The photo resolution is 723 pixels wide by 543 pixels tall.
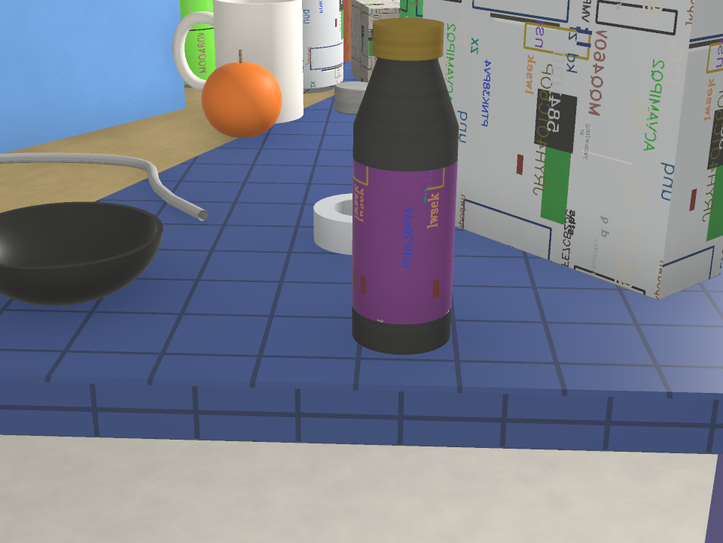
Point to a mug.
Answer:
[257, 41]

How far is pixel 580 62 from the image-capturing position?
1.779ft

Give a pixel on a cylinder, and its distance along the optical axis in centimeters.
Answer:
[349, 96], 90.5 centimeters

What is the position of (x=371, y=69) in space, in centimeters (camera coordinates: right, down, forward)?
(1.0, -18.9, 100.1)

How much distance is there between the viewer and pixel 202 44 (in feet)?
3.251

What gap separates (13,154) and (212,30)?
0.295m

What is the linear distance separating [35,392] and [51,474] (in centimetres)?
144.9

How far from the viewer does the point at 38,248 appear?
57.1cm

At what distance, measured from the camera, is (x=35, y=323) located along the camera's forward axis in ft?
1.665

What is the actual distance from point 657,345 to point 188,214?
0.304 meters

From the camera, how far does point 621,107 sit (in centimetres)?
52.9

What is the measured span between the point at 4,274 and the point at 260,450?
1.443 metres

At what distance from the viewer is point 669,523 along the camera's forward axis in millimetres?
1707

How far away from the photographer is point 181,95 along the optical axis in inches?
36.12

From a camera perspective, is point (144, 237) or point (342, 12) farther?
point (342, 12)

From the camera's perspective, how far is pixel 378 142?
44.7 centimetres

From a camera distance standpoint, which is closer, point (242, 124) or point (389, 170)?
point (389, 170)

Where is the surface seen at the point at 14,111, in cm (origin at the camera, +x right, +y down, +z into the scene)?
(-25.5, -11.7, 78.5)

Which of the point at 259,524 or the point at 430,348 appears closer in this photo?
the point at 430,348
